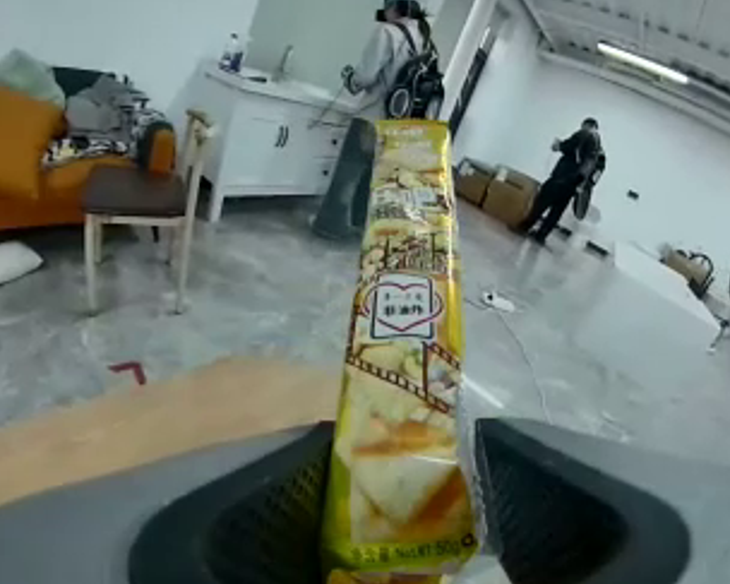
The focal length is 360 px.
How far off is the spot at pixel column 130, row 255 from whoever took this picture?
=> 1.470 m.
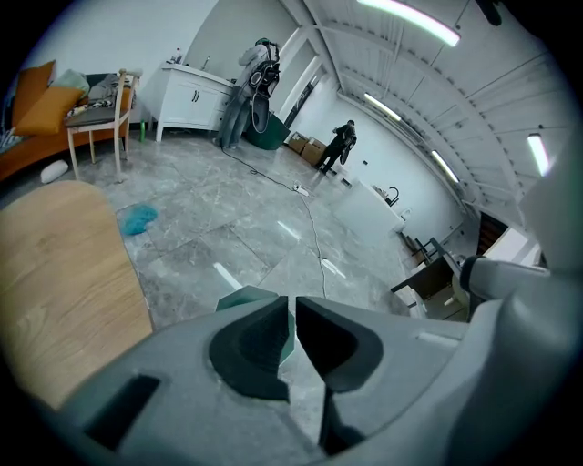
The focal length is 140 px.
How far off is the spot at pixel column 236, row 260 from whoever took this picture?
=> 0.689 m.
